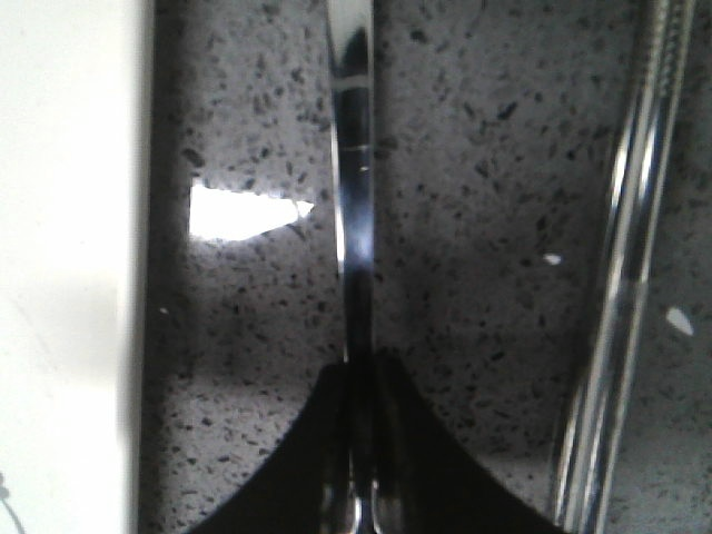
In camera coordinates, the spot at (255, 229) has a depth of 11.3 cm.
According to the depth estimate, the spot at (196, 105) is 10.6 cm from the camera.
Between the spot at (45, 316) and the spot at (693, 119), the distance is 13.7 cm.
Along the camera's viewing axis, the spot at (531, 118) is 10.4 cm out.
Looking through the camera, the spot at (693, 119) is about 10.3 cm away.
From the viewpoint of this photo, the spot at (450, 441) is 8.2 cm away.
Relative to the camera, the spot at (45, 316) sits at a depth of 12.0 cm.
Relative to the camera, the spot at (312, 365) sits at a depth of 12.2 cm.
